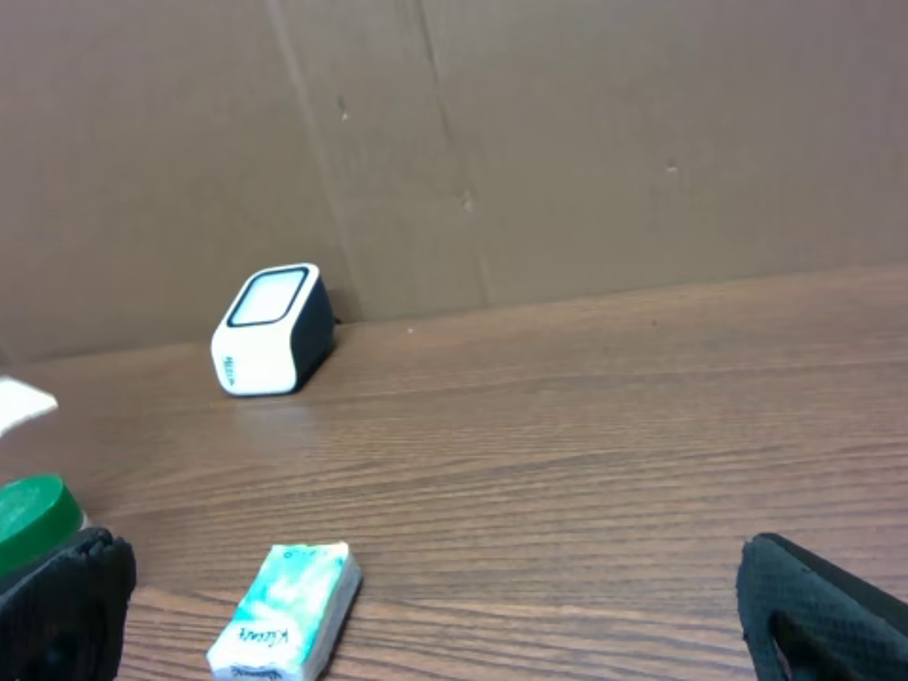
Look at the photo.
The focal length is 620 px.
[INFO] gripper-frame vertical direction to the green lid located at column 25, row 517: Down.
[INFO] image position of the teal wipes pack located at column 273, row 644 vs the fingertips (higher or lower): Lower.
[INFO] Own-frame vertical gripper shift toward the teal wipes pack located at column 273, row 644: Down.
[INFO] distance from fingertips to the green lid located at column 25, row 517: 0.34 meters.
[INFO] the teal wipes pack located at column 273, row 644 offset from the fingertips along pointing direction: 0.13 meters.
